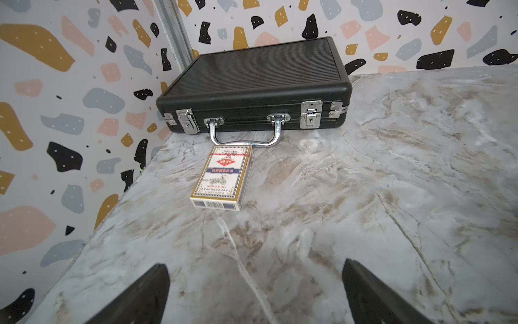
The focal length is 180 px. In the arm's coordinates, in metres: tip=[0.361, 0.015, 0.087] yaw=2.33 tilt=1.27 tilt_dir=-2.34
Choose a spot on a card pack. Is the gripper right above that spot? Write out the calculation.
Card pack: at (221, 178)
Where the gripper would land: (269, 305)
Gap right in the image ≈ -0.051 m
Gap up in the image ≈ 0.119 m
Image right, in the arm's axes = (cos(yaw), sin(yaw)) = (cos(2.33), sin(2.33)) = (-0.688, 0.725)
Image up, in the arm's axes = (-sin(yaw), cos(yaw)) = (-0.725, -0.688)
Move = gap right · image right + gap up · image up = -0.051 · (-0.688, 0.725) + 0.119 · (-0.725, -0.688) = (-0.051, -0.119) m
Target = tip + move = (0.361, 0.015) + (-0.051, -0.119) = (0.310, -0.104) m
Distance to move = √((-0.051)² + (-0.119)²) = 0.129 m
Lined up (within 0.02 m)? 0.129 ≥ 0.02, so no
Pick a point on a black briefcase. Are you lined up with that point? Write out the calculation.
Black briefcase: at (252, 84)
Where the gripper would land: (269, 305)
Gap right in the image ≈ -0.005 m
Gap up in the image ≈ 0.253 m
Image right, in the arm's axes = (cos(yaw), sin(yaw)) = (cos(2.33), sin(2.33)) = (-0.688, 0.725)
Image up, in the arm's axes = (-sin(yaw), cos(yaw)) = (-0.725, -0.688)
Move = gap right · image right + gap up · image up = -0.005 · (-0.688, 0.725) + 0.253 · (-0.725, -0.688) = (-0.180, -0.178) m
Target = tip + move = (0.361, 0.015) + (-0.180, -0.178) = (0.181, -0.163) m
Distance to move = √((-0.180)² + (-0.178)²) = 0.253 m
Lined up (within 0.02 m)? 0.253 ≥ 0.02, so no
